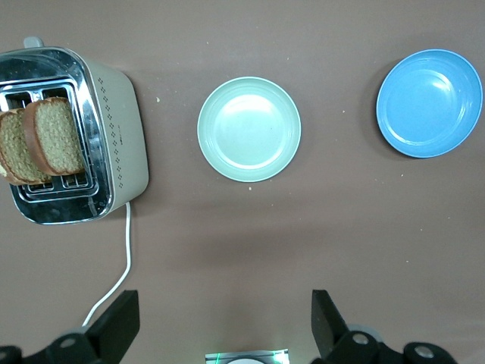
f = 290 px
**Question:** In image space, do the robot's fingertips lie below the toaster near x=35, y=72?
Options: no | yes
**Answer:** yes

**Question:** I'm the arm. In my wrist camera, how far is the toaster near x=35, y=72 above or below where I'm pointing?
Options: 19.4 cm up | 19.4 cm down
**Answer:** 19.4 cm up

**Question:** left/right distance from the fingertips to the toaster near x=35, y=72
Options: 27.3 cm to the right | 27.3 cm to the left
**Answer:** 27.3 cm to the left

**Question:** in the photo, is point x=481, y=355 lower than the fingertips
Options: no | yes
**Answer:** yes

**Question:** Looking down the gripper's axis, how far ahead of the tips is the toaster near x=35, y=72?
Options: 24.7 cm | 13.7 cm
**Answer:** 24.7 cm

